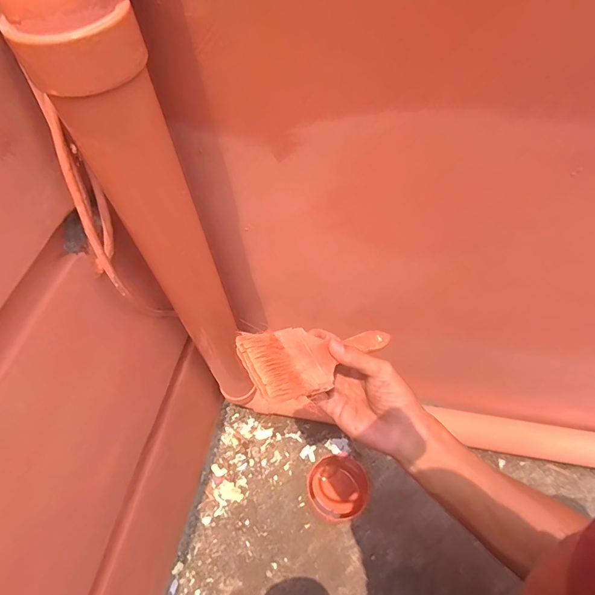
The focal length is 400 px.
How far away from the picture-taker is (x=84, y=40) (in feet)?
0.643

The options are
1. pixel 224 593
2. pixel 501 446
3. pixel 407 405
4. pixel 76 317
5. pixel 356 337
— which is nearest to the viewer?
pixel 76 317

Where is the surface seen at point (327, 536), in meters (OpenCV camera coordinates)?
(0.050, 0.399, 0.660)

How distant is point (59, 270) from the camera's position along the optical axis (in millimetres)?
319

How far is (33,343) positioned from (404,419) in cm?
32.1

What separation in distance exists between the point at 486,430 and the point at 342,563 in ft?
1.113

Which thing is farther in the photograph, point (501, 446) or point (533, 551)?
point (501, 446)

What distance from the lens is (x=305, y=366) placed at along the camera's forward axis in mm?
347

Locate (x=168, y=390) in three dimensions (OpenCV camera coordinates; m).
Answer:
(-0.177, 0.127, 0.543)

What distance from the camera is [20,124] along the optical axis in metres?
0.260

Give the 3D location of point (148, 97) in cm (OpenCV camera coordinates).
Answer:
(-9.3, -12.4, 24.6)

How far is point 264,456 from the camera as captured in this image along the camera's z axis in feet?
2.390

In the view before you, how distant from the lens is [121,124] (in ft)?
0.801

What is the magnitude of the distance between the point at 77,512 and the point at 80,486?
2.6 cm

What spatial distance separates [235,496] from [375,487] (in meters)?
0.245

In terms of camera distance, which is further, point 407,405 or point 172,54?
point 407,405

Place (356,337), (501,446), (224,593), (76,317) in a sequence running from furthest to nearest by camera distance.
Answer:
(501,446), (224,593), (356,337), (76,317)

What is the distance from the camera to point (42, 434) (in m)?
0.338

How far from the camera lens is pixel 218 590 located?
2.028 feet

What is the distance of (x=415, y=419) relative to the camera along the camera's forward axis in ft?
1.235

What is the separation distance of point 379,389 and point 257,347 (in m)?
0.127

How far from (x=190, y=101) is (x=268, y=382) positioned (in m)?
0.232

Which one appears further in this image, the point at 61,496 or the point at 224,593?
the point at 224,593
